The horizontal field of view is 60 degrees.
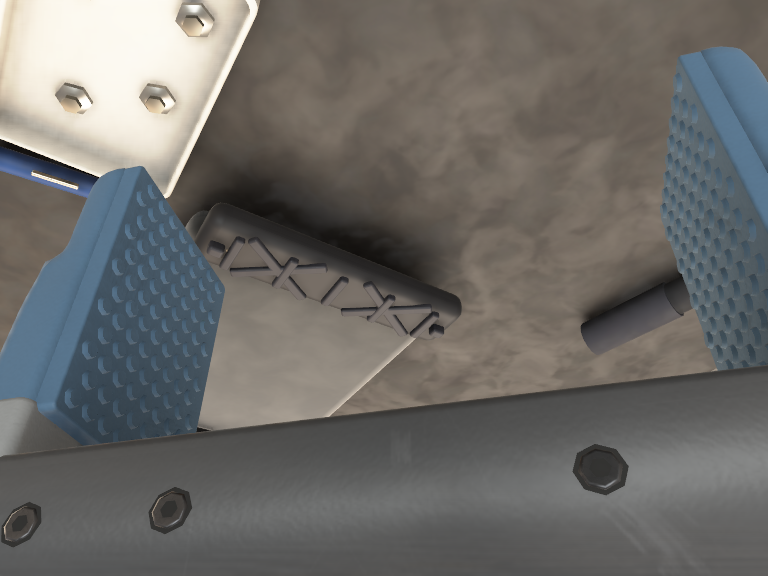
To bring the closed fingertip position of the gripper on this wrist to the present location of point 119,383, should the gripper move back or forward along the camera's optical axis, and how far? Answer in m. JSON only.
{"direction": "back", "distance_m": 0.024}

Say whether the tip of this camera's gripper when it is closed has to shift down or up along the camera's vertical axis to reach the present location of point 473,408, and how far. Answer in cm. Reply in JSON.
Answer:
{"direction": "down", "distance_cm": 3.1}

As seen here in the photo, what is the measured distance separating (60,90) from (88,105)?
0.057 ft

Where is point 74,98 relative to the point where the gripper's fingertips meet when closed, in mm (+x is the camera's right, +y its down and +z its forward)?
(-197, -98, 280)

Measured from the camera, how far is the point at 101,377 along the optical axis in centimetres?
10.3

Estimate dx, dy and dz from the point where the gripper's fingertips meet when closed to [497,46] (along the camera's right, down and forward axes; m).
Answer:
(0.062, -0.125, 0.265)

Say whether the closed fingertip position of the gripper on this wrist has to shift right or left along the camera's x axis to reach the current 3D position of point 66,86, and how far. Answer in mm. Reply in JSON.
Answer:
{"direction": "left", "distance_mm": 201}

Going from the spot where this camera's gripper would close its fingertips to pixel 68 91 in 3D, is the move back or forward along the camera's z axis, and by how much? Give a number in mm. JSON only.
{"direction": "forward", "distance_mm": 279}

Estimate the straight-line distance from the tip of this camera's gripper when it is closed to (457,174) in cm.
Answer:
35.0

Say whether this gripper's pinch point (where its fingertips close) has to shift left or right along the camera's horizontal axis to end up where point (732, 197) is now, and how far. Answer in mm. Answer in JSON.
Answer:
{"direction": "right", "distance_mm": 43}

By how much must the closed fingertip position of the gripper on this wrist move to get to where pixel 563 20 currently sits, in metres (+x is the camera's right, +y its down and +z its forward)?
(0.098, -0.135, 0.252)

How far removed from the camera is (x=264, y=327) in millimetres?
563

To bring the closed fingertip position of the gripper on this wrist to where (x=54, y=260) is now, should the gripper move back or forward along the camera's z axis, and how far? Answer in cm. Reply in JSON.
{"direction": "back", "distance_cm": 1.8}

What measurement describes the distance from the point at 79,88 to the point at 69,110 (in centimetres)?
1.5

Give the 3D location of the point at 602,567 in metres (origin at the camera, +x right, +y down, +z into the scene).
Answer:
(0.018, 0.023, 0.055)

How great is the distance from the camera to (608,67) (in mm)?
405

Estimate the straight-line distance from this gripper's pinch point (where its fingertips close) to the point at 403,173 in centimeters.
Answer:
34.6

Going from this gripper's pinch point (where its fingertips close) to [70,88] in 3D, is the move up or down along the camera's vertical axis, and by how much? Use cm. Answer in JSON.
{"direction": "up", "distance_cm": 10.4}

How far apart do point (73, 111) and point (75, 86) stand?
0.015m

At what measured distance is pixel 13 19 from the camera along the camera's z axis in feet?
1.230
